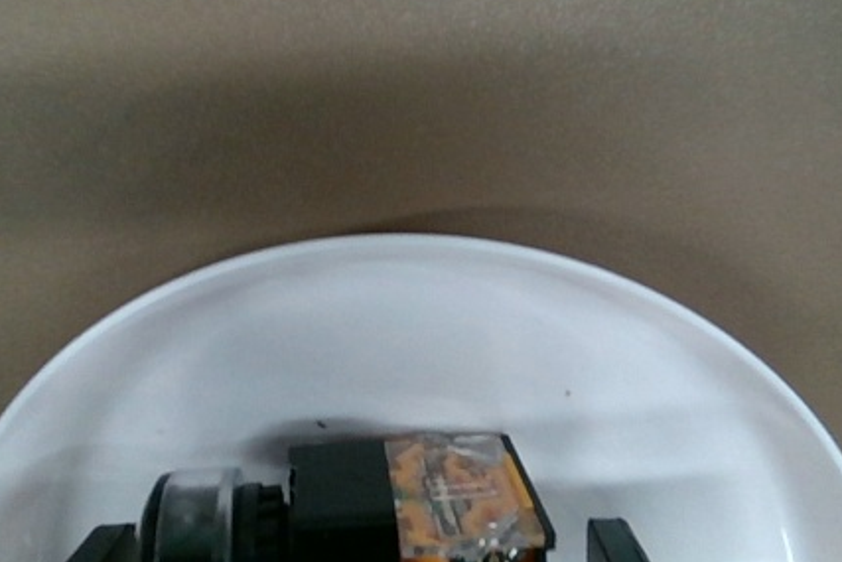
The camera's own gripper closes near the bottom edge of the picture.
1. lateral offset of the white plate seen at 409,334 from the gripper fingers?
Right 10 mm.
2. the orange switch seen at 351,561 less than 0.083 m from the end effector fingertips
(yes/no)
Yes.
